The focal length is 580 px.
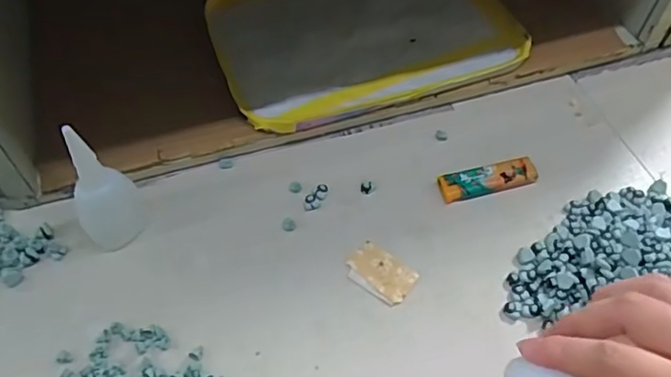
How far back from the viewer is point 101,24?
1.796 feet

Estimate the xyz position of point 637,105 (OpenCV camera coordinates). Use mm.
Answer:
(273, -75, 522)

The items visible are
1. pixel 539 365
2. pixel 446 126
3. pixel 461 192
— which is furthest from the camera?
pixel 446 126

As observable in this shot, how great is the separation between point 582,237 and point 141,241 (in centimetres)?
32.8

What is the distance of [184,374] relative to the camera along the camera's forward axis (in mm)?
375

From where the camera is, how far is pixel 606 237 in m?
0.420

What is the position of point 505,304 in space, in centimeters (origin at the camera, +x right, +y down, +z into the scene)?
(11.9, 8.1, 40.6)

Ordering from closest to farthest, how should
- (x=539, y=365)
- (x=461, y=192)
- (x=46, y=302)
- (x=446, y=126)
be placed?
(x=539, y=365), (x=46, y=302), (x=461, y=192), (x=446, y=126)

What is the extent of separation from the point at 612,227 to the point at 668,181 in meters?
0.090

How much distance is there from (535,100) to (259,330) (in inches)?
12.47

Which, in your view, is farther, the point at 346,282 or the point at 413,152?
the point at 413,152

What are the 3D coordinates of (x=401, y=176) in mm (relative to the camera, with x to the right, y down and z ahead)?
(54, -10, 472)

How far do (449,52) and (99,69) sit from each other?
330mm

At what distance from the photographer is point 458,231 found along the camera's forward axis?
440 millimetres

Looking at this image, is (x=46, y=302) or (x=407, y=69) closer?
(x=46, y=302)

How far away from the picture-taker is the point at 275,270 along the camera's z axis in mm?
429

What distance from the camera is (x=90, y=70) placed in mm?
541

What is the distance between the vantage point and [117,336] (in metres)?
0.393

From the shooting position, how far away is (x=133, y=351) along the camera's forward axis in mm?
387

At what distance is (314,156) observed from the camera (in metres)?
0.486

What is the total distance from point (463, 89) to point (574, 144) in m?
0.105

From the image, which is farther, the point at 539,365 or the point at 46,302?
the point at 46,302

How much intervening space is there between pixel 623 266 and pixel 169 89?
44.6 centimetres
